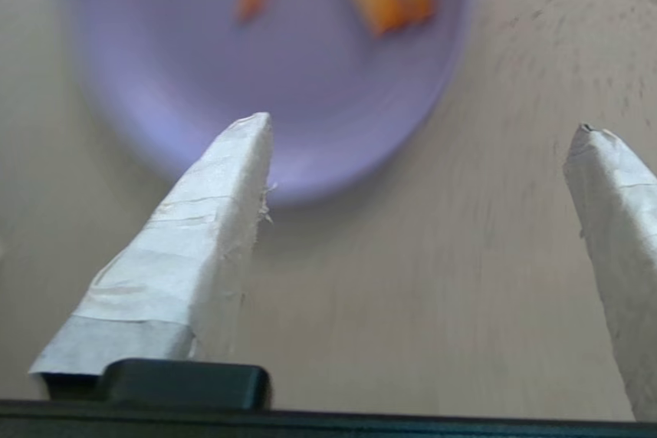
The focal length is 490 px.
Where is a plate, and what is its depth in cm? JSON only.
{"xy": [203, 54], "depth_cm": 27.8}
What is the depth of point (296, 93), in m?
0.270
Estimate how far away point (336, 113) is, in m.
0.262
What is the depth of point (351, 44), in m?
0.255
